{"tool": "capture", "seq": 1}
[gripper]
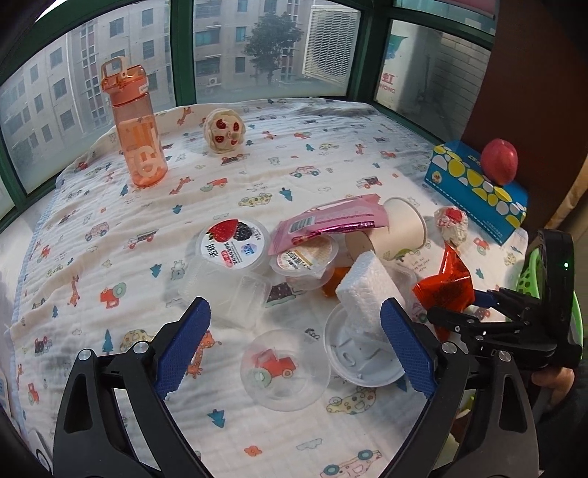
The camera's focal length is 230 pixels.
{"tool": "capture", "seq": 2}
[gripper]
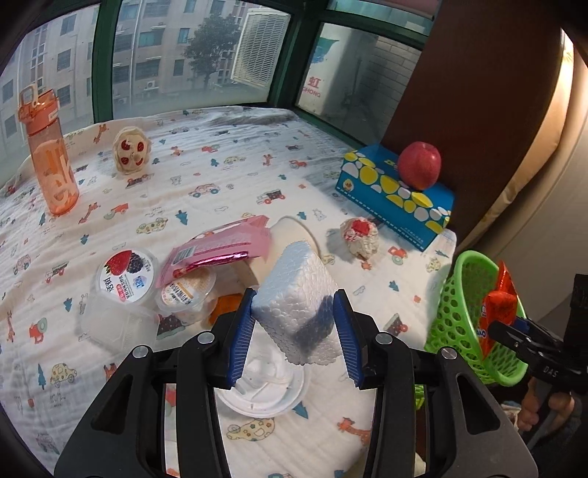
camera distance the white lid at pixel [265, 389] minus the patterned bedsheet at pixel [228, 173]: -223 millimetres
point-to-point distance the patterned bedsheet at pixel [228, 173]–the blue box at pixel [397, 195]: 311 millimetres
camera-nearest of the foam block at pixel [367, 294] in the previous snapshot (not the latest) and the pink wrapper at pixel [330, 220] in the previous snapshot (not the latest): the foam block
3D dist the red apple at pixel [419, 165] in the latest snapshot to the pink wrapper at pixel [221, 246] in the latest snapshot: 325 millimetres
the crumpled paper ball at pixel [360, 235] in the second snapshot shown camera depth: 313 millimetres
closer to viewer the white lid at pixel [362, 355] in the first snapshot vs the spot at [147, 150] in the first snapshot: the white lid at pixel [362, 355] in the first snapshot
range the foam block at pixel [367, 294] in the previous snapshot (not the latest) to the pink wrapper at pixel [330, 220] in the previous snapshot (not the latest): 89 millimetres
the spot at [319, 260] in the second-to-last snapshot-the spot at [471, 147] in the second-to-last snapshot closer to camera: the spot at [319, 260] in the second-to-last snapshot
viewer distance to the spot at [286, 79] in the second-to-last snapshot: 592 millimetres
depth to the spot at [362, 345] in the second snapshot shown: 72 millimetres
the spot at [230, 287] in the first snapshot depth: 232 millimetres
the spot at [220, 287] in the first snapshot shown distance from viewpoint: 230 millimetres
